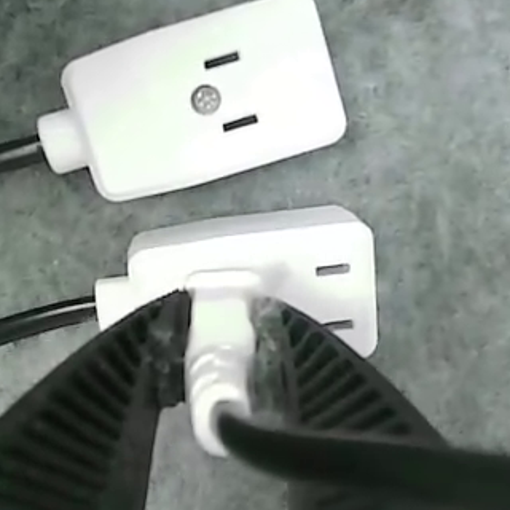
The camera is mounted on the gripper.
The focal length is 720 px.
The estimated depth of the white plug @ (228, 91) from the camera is 5.1 inches.
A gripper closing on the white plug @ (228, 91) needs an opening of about 1.1 inches.
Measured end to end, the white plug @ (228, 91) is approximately 2.2 inches.
